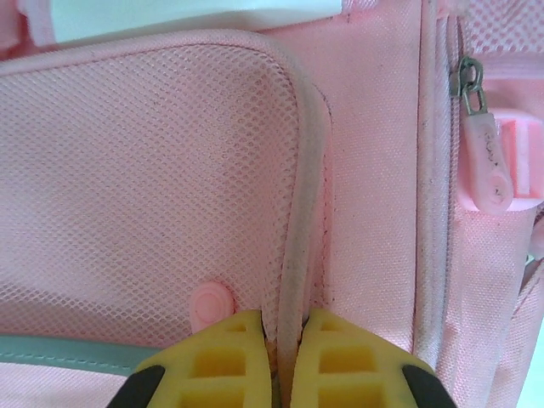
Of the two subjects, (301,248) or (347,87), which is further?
(347,87)

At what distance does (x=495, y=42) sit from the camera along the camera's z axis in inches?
4.12

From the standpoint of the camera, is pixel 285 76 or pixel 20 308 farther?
pixel 20 308

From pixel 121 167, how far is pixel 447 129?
0.100 metres

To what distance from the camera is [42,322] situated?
109 millimetres

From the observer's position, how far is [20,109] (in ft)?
0.337

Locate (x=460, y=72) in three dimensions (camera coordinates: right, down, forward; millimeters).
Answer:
(59, -41, 103)

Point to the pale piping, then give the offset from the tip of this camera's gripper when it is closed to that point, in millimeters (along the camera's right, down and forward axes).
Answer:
[311,170], offset (9, -43, -11)

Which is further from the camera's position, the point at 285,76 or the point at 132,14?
the point at 132,14

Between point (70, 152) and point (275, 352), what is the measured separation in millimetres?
84

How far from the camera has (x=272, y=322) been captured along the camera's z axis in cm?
8.0

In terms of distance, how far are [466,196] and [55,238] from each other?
0.423 feet

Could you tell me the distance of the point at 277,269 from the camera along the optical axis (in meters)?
0.079

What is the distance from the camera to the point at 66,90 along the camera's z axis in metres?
0.101

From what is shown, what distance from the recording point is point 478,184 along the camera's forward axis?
10.4 cm

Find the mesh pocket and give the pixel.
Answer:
(144, 188)

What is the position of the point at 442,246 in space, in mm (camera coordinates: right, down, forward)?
(54, 13, 104)

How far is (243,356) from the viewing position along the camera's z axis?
7.0cm

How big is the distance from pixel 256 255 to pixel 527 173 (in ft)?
0.296
